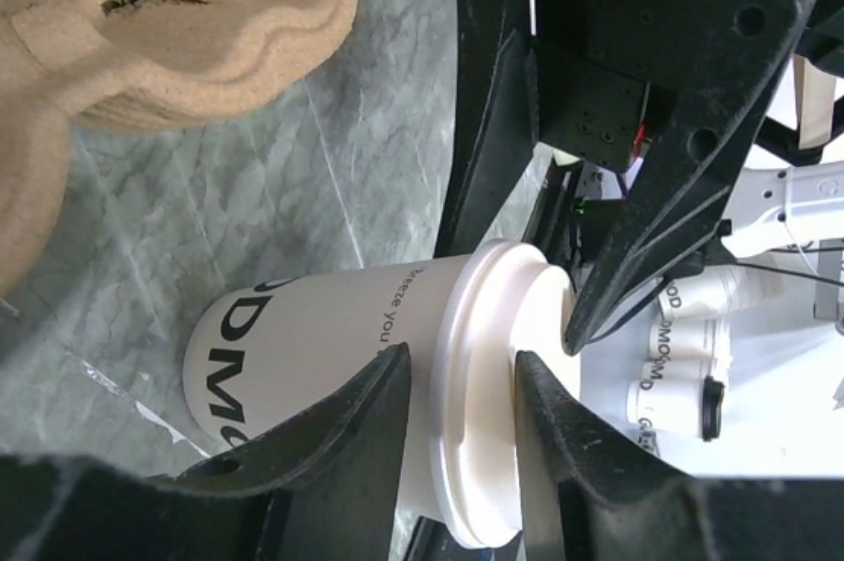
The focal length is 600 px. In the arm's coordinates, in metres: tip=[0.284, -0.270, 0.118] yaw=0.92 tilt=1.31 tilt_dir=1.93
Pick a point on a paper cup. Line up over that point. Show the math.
Paper cup: pixel (278, 344)
Where the gripper would land: (444, 361)
Offset right in the picture ≈ 0.005 m (measured in the arm's xy plane; from this camera angle, the point appears left of the landing spot)
Offset up in the picture ≈ 0.002 m
Picture right, in the arm's axes = (cos(yaw), sin(yaw)) = (cos(0.92), sin(0.92)) = (0.606, 0.796)
Picture up, in the arm's axes = (-sin(yaw), cos(yaw)) = (-0.796, 0.606)
Move = offset right · picture right + offset up · picture up = 0.005 · (0.606, 0.796) + 0.002 · (-0.796, 0.606) = (0.001, 0.005) m
Goal = tip + move = (0.284, -0.270) + (0.001, 0.005) = (0.285, -0.265) m
Distance to move = √(0.001² + 0.005²) = 0.005 m
Lined up to begin with (within 0.02 m)? 0.005 < 0.02, so yes
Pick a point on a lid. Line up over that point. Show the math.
Lid: pixel (510, 302)
Where the gripper would land: (444, 361)
Offset right in the picture ≈ 0.015 m
Offset up in the picture ≈ 0.015 m
Picture right, in the arm's axes = (cos(yaw), sin(yaw)) = (cos(0.92), sin(0.92)) = (0.606, 0.796)
Picture up, in the arm's axes = (-sin(yaw), cos(yaw)) = (-0.796, 0.606)
Move = offset right · picture right + offset up · picture up = 0.015 · (0.606, 0.796) + 0.015 · (-0.796, 0.606) = (-0.003, 0.021) m
Goal = tip + move = (0.284, -0.270) + (-0.003, 0.021) = (0.281, -0.249) m
Distance to move = √((-0.003)² + 0.021²) = 0.021 m
Lined up to begin with (within 0.02 m)? 0.021 ≥ 0.02, so no
